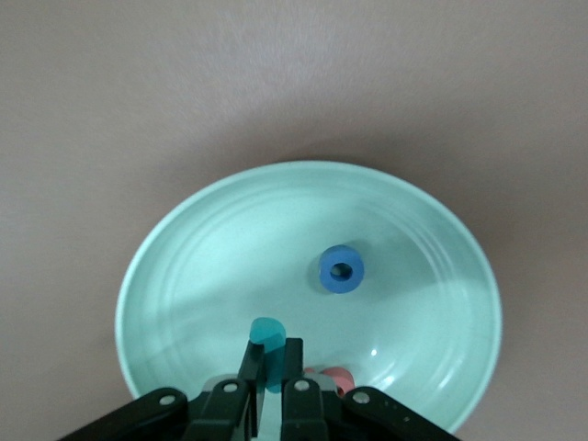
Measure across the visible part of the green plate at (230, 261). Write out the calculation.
Physical span ~ 18.1 cm
Edges: (129, 267), (499, 308)
Span in pixels = sqrt((499 - 129)**2 + (308 - 267)**2) = 372 px
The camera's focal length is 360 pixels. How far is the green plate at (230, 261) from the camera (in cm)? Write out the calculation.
Distance from the camera = focal length * physical span / span in pixels = 360 * 18.1 / 372 = 17.5 cm
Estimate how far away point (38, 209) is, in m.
0.185
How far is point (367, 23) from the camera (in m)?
0.160
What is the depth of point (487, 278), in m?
0.170
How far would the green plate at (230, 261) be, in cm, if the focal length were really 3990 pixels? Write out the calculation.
Distance from the camera = focal length * physical span / span in pixels = 3990 * 18.1 / 372 = 194.1 cm
